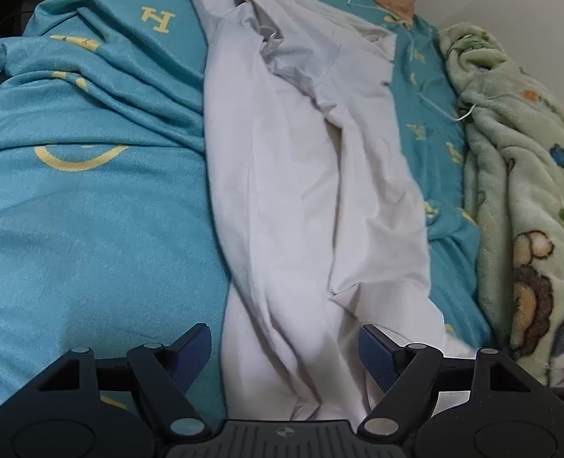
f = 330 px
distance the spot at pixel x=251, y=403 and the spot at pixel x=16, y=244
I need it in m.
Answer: About 0.180 m.
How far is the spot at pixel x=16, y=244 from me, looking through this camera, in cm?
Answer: About 15.6 cm.
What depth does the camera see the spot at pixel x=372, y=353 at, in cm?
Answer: About 11.8 cm.
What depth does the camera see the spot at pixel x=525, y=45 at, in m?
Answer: About 0.805 m.
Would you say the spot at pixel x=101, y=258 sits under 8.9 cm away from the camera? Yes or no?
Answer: No.
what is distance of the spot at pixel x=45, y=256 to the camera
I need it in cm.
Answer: About 16.4 cm.
